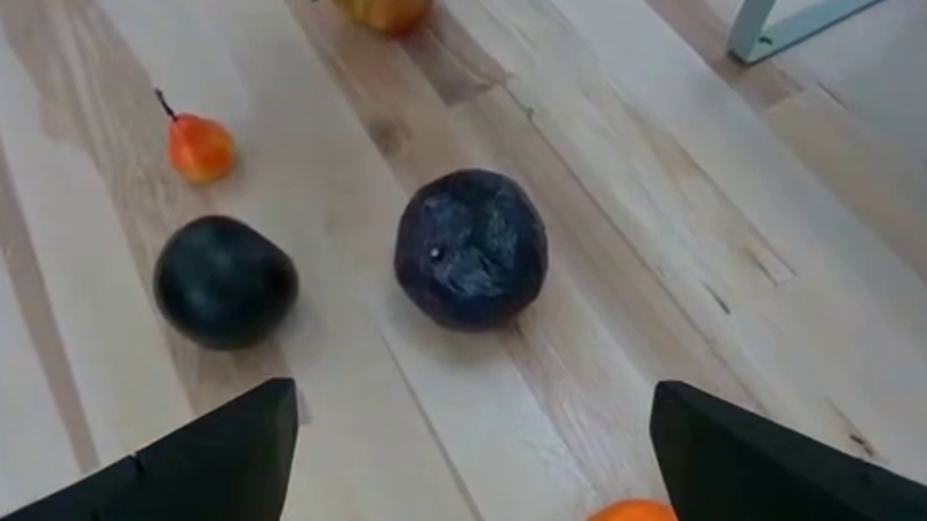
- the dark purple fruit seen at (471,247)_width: 60 mm
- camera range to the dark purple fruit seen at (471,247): 238 mm
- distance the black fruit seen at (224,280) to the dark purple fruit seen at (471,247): 96 mm
